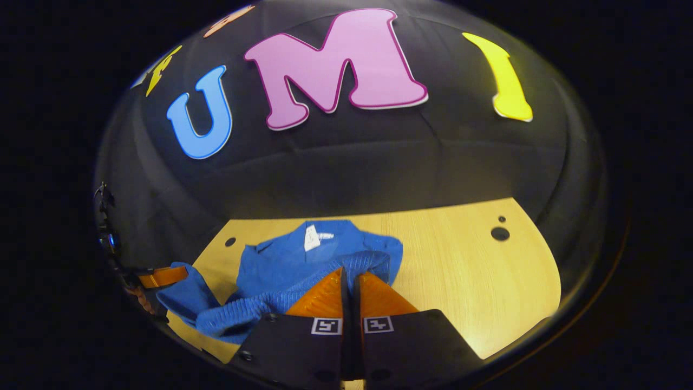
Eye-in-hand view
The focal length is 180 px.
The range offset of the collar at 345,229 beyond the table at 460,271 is 20.8 centimeters.
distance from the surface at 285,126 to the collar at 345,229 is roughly 33.9 centimeters
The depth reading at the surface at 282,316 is 6.2 centimeters.
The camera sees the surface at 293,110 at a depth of 32.4 centimeters.
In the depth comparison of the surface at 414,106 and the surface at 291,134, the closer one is the surface at 414,106.
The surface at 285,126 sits 35.4 centimeters from the camera.
